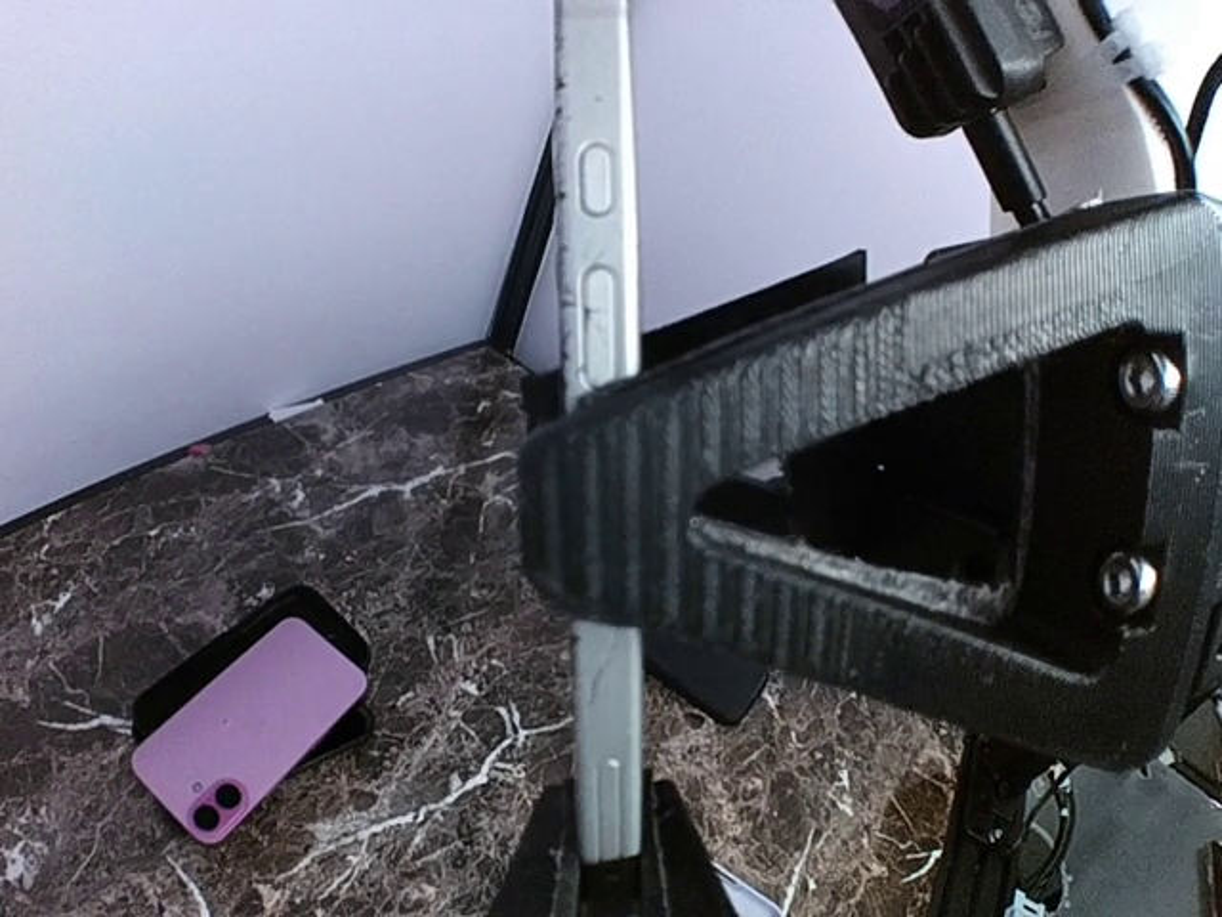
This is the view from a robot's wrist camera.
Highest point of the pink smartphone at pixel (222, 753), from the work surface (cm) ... 4.5
